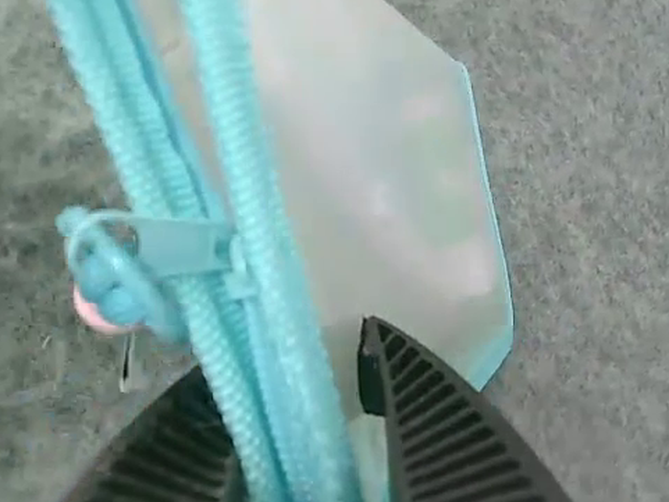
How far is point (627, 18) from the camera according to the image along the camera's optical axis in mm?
353

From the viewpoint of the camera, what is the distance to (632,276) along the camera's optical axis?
0.306 meters

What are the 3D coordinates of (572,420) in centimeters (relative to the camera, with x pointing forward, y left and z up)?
(27.5, -10.5, -7.5)

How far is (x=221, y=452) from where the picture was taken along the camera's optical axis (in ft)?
0.317

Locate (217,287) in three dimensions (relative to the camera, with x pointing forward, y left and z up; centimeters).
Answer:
(9.9, 1.8, -0.6)

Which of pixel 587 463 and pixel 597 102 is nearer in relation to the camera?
pixel 587 463

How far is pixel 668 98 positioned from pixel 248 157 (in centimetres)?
33.2

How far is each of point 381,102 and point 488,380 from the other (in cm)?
12.8

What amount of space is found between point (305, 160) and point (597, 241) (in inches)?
6.26

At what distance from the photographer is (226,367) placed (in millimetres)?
97

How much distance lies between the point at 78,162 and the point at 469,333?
6.53 inches

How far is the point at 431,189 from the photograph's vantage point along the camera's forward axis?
270 millimetres

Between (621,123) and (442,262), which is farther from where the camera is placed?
(621,123)

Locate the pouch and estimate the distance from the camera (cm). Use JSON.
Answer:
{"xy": [372, 153], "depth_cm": 25.9}

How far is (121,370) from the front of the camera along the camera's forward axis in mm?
226

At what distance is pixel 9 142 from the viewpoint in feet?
0.764

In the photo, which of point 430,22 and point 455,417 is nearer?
point 455,417

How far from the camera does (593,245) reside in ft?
0.999
